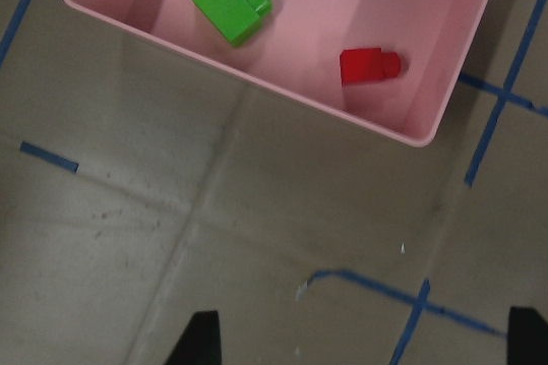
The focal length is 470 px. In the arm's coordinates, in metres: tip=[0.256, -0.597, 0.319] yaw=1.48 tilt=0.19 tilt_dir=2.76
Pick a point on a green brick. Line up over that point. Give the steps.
Green brick: at (235, 7)
Going straight down, the gripper lands at: (322, 234)
Gap right in the picture ≈ -0.083 m
Gap up in the picture ≈ 0.220 m
Picture right, in the arm's axes = (cos(yaw), sin(yaw)) = (cos(1.48), sin(1.48)) = (0.091, 0.996)
Picture up, in the arm's axes = (-sin(yaw), cos(yaw)) = (-0.996, 0.091)
Move = gap right · picture right + gap up · picture up = -0.083 · (0.091, 0.996) + 0.220 · (-0.996, 0.091) = (-0.227, -0.063) m
Goal = tip + move = (0.256, -0.597) + (-0.227, -0.063) = (0.029, -0.660) m
Length of the move = √((-0.227)² + (-0.063)²) = 0.236 m
Lined up before moving (within 0.02 m)? 0.236 ≥ 0.02, so no
